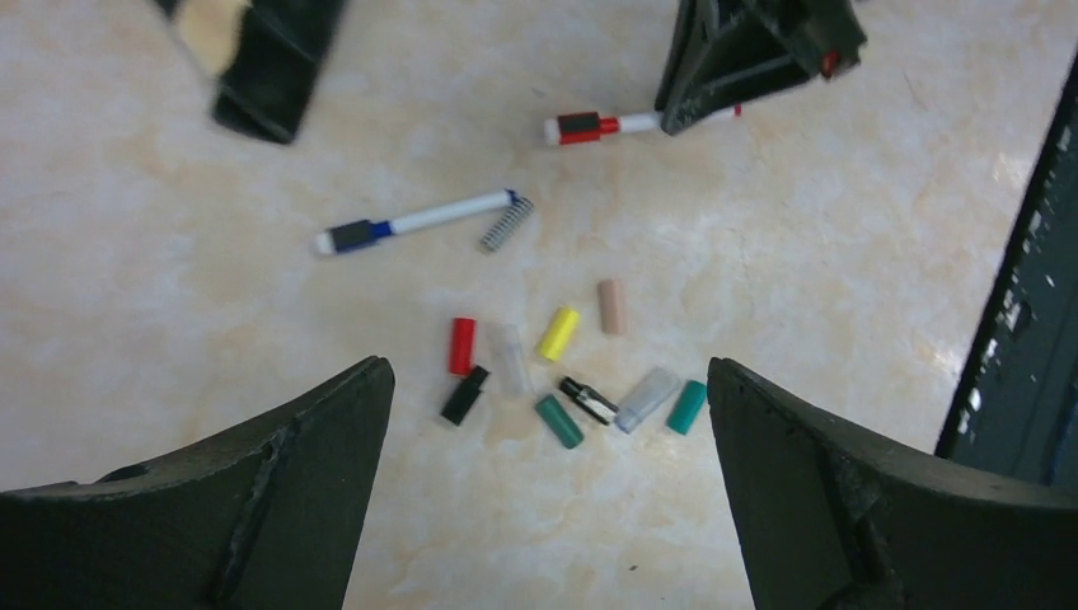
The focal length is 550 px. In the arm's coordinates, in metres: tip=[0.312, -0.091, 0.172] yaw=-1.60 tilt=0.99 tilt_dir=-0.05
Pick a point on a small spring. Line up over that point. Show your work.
Small spring: pixel (521, 209)
Where the gripper would land: (537, 373)
Offset right in the picture ≈ -0.010 m
Offset up in the picture ≈ 0.092 m
Picture right, in the arm's axes = (cos(yaw), sin(yaw)) = (cos(-1.60), sin(-1.60)) = (-0.029, -1.000)
Picture up, in the arm's axes = (-sin(yaw), cos(yaw)) = (1.000, -0.029)
Move = offset right * picture right + offset up * picture up = -0.010 * (-0.029, -1.000) + 0.092 * (1.000, -0.029) = (0.092, 0.007) m
Target = tip + move = (0.312, -0.091) + (0.092, 0.007) = (0.404, -0.084) m
Length of the move = sqrt(0.092^2 + 0.007^2) = 0.092 m
Lined up to begin with (within 0.02 m)? 0.092 >= 0.02, so no
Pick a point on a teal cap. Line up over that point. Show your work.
Teal cap: pixel (694, 394)
Where the gripper would land: (537, 373)
Offset right in the picture ≈ 0.088 m
Offset up in the picture ≈ -0.012 m
Picture right, in the arm's axes = (cos(yaw), sin(yaw)) = (cos(-1.60), sin(-1.60)) = (-0.029, -1.000)
Picture up, in the arm's axes = (-sin(yaw), cos(yaw)) = (1.000, -0.029)
Move = offset right * picture right + offset up * picture up = 0.088 * (-0.029, -1.000) + (-0.012) * (1.000, -0.029) = (-0.015, -0.088) m
Target = tip + move = (0.312, -0.091) + (-0.015, -0.088) = (0.297, -0.179) m
Length of the move = sqrt((-0.015)^2 + (-0.088)^2) = 0.089 m
Lined up to begin with (within 0.02 m)? 0.089 >= 0.02, so no
